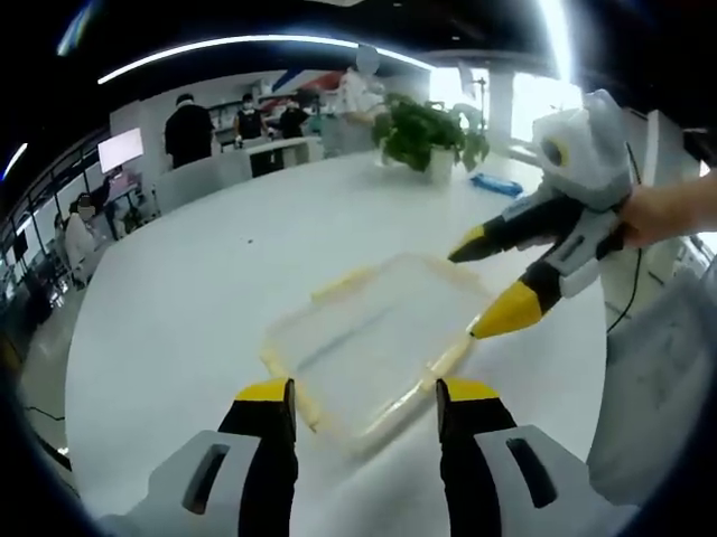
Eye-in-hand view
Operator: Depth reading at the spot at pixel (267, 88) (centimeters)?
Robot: 313
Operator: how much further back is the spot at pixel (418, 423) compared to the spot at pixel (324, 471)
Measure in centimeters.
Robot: 3
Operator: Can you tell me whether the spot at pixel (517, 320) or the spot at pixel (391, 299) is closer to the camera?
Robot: spot at pixel (517, 320)
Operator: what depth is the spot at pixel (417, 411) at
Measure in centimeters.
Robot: 17
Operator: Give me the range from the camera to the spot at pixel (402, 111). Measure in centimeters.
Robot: 57
